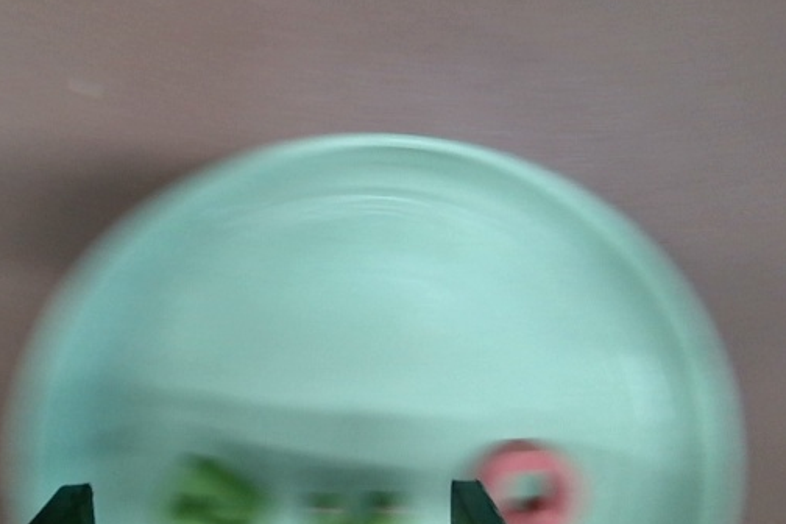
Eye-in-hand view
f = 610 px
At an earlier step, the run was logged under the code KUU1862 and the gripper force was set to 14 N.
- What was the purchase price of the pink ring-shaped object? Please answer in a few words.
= The photo cannot show its price.
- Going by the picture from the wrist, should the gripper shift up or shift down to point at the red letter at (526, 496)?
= down
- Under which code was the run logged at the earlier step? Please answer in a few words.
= KUU1862
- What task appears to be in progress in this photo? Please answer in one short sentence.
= A gripper appears to be picking up or placing small objects on a plate.
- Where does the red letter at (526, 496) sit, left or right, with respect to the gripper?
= right
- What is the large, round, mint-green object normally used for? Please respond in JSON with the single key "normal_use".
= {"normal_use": "holding or serving food"}
